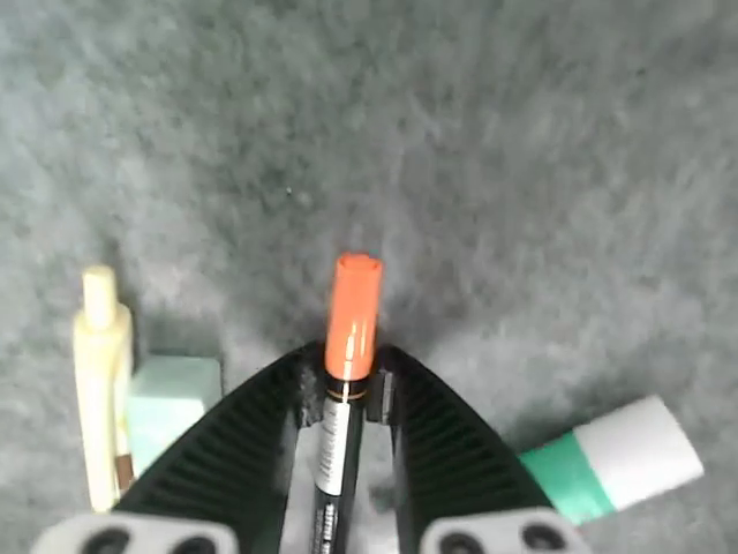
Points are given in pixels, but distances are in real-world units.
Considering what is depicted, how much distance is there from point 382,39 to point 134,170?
0.05 metres

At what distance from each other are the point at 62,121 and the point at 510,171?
3.20 inches

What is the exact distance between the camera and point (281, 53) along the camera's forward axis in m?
0.09

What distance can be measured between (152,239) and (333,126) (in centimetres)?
4.2

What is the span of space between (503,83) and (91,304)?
0.09m

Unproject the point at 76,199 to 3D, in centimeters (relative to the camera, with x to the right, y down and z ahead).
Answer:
(-5.7, -1.5, 9.8)

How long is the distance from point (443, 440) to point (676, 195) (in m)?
0.07

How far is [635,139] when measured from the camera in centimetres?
9.7

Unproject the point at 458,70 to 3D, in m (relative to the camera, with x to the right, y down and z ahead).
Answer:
(0.014, -0.036, 0.091)

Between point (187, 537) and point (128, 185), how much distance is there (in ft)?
0.20

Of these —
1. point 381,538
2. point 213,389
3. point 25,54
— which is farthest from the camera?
point 381,538

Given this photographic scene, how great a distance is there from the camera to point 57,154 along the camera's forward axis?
0.310ft

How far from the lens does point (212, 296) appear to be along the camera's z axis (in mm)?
109

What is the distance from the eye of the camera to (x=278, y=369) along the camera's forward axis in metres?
0.11

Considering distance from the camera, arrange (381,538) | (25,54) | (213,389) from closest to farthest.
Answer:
(25,54) < (213,389) < (381,538)

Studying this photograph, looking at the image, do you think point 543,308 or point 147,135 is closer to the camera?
point 147,135

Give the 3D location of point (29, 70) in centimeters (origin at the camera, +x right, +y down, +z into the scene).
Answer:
(-5.9, -3.5, 8.8)

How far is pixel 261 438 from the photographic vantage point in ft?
0.31

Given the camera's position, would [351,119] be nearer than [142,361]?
Yes

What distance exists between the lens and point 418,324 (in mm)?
115

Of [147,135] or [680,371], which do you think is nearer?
[147,135]

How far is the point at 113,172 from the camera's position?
0.10m

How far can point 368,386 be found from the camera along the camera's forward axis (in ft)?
0.36
